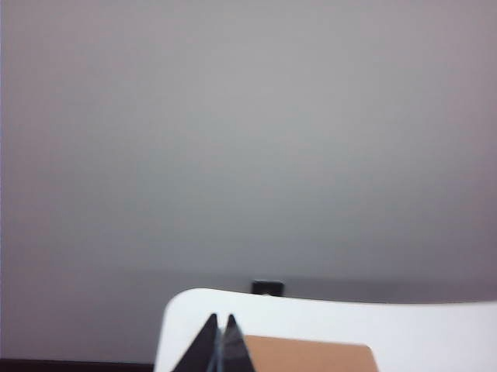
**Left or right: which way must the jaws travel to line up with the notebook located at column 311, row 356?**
Right for the notebook located at column 311, row 356.

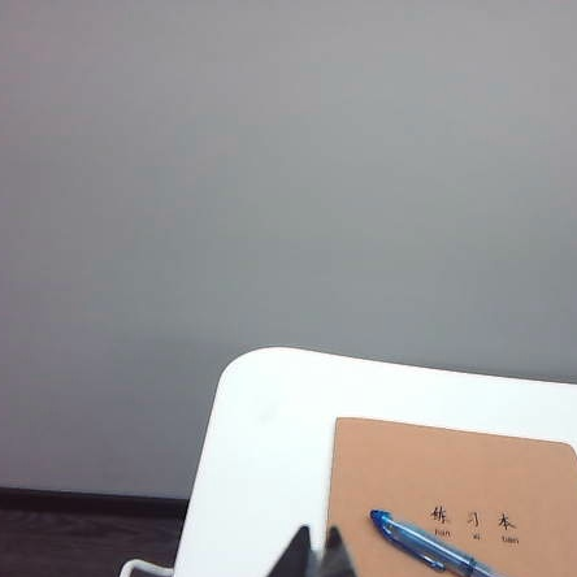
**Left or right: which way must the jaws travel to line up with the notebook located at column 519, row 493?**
Right for the notebook located at column 519, row 493.

